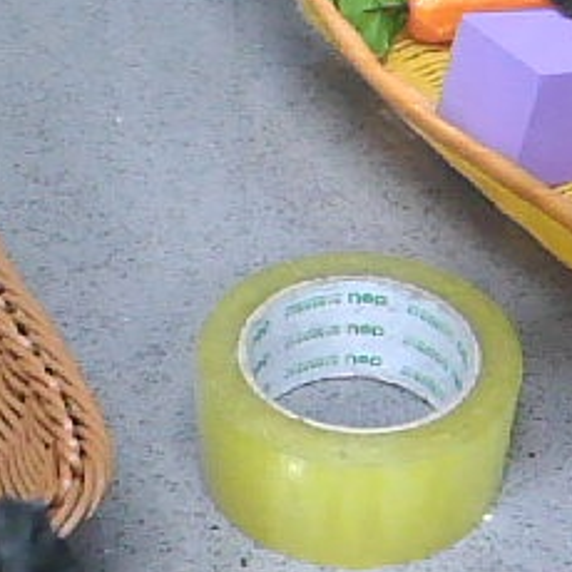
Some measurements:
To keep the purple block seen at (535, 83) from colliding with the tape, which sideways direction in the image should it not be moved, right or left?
Left.
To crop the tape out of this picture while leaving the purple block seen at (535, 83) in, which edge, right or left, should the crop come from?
Left.
